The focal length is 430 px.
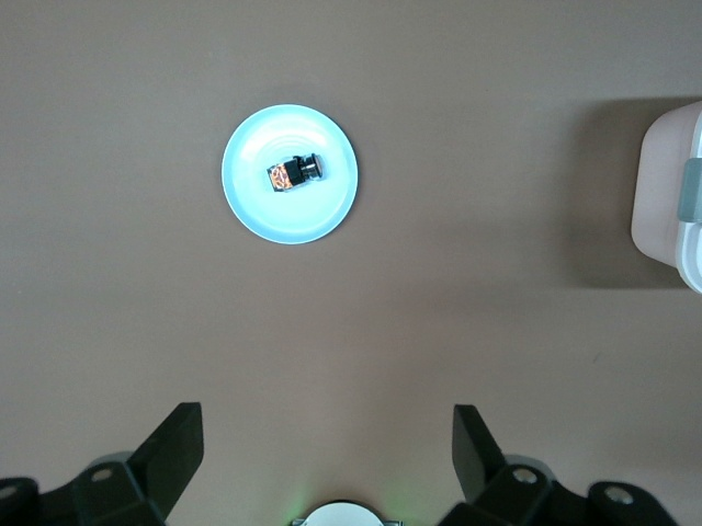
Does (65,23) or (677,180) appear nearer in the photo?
(677,180)

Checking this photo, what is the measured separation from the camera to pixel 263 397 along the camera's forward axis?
671 millimetres

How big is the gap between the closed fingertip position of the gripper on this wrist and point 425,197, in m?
0.467

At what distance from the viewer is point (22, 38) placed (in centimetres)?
56.5

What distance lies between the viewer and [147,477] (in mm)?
115

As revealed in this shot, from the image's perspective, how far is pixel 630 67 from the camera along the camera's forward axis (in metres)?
0.541

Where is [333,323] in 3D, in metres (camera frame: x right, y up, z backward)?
(-0.031, -0.084, -0.638)

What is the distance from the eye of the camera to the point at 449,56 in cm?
54.7

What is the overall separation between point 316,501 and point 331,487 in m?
0.039

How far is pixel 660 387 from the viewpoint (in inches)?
25.14

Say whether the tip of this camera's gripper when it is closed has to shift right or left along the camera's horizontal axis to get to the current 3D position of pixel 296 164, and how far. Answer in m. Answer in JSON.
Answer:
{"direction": "left", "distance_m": 0.065}

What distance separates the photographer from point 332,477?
700 millimetres

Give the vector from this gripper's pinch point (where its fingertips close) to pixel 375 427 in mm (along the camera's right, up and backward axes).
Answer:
(44, -193, -511)

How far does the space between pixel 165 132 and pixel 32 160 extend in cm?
20.1

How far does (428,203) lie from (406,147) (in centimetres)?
8.2

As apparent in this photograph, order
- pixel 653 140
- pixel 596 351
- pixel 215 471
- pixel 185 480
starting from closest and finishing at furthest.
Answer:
pixel 185 480
pixel 653 140
pixel 596 351
pixel 215 471

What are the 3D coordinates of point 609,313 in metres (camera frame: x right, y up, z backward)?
(0.372, -0.068, -0.616)

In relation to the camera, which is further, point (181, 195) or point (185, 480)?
point (181, 195)

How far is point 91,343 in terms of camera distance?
0.662 m

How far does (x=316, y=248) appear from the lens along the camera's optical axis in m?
0.613

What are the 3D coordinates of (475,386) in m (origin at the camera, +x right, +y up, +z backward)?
(0.186, -0.182, -0.652)

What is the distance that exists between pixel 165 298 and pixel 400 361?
369 mm

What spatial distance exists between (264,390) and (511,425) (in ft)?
1.286

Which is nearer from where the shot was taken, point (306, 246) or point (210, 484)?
point (306, 246)

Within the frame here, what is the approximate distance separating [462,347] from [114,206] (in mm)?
551

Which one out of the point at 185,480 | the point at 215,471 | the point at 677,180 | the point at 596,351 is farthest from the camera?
the point at 215,471

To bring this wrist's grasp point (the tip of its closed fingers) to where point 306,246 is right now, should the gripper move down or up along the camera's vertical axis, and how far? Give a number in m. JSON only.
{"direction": "up", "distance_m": 0.094}
